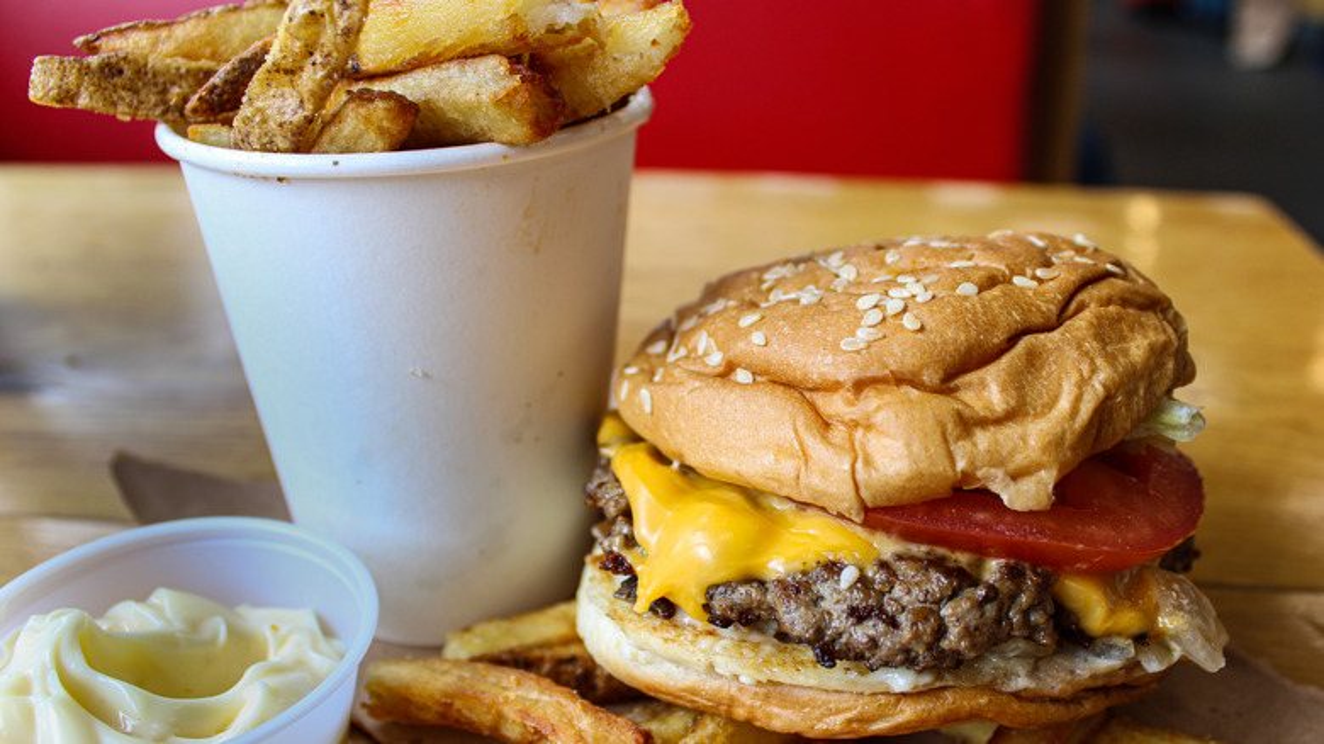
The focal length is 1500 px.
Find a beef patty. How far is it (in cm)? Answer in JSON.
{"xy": [871, 602], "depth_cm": 26.1}
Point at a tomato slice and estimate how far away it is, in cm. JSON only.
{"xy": [1078, 518], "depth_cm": 26.5}
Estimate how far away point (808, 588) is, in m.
0.264
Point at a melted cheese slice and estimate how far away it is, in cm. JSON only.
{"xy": [796, 539], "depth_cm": 26.9}
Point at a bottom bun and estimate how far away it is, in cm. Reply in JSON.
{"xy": [803, 700], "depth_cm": 26.9}
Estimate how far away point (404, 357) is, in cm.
28.6
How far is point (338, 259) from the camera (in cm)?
27.6
